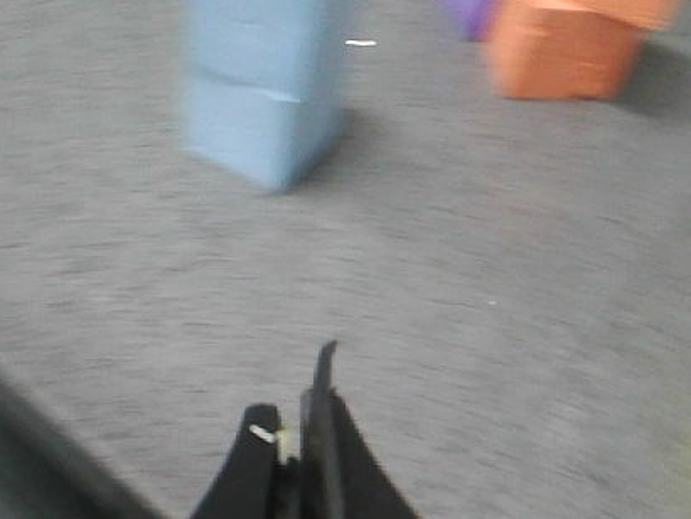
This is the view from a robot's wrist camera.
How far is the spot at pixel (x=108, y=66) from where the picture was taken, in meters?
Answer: I'd estimate 0.469 m.
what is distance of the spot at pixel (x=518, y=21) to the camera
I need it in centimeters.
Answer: 47.0 cm or so.
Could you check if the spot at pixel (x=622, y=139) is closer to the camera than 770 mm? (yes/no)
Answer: yes
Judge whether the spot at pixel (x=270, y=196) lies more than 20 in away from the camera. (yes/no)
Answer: no
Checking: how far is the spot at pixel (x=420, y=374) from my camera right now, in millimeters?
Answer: Estimated at 353 mm.
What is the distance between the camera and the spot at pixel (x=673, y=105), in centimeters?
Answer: Roughly 50.7 cm from the viewpoint.
